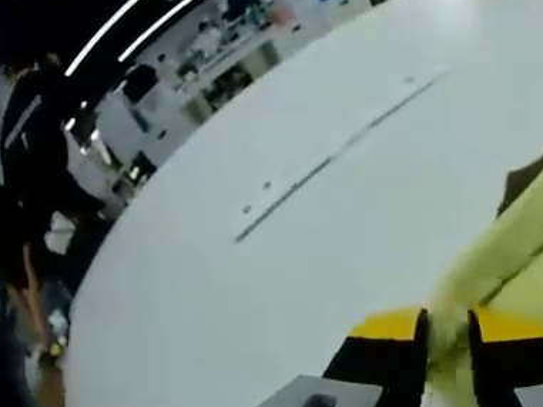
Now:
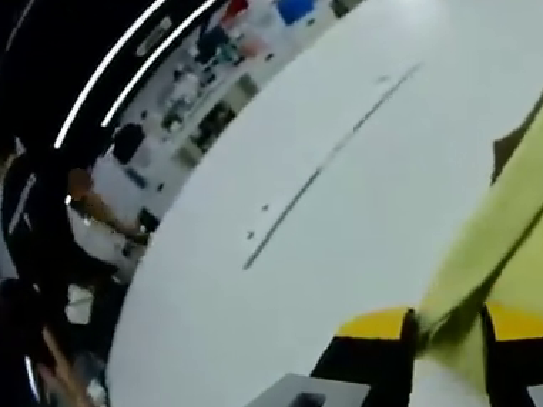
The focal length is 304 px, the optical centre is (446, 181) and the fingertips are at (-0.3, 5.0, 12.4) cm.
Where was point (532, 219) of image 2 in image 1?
[537, 249]
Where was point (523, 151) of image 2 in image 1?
[537, 189]
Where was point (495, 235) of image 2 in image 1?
[500, 258]
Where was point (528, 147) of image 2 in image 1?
[542, 186]
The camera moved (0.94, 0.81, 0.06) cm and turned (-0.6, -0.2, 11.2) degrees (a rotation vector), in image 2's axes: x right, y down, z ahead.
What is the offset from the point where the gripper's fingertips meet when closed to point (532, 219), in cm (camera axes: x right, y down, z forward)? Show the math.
Match in image 1: (537, 249)
Lens distortion: too large to triangulate
Depth by eye ~ 14.5 cm
Right of the camera ~ 4.3 cm
Down from the camera ~ 1.9 cm
Offset = (right, down, depth) - fingertips = (4.3, 1.9, 14.5) - (-0.3, 5.0, 12.4) = (4.6, -3.1, 2.1) cm
Between the fingers? no
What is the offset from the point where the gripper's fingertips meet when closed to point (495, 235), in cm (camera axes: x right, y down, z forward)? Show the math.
Match in image 1: (500, 258)
Lens distortion: too large to triangulate
Depth by eye ~ 14.4 cm
Right of the camera = (x - centre x) * depth / focal length = (495 - 446) * 14.4 / 304 = 2.3 cm
Down from the camera = (y - centre y) * depth / focal length = (235 - 181) * 14.4 / 304 = 2.6 cm
Offset = (right, down, depth) - fingertips = (2.3, 2.6, 14.4) - (-0.3, 5.0, 12.4) = (2.6, -2.4, 2.0) cm
Between the fingers? no
